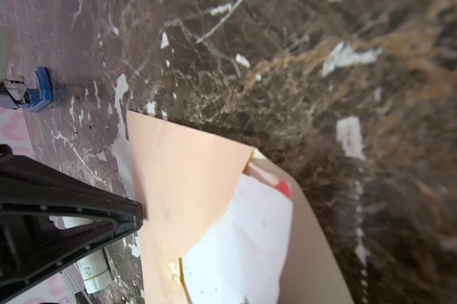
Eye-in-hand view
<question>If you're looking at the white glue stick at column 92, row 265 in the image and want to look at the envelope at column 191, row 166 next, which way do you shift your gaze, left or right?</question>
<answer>Right.</answer>
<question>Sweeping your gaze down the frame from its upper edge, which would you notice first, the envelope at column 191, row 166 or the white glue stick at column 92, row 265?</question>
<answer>The envelope.</answer>
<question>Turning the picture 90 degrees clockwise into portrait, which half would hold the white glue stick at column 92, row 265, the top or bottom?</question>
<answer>Top.</answer>
